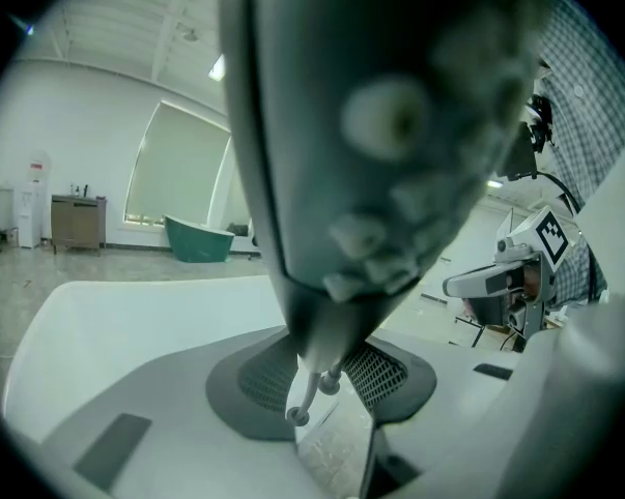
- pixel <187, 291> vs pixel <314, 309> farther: pixel <187, 291>
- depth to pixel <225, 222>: 3.12 m
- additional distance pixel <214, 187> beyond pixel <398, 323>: 0.79 m
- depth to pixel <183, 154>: 2.06 m
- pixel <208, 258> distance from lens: 2.38 m
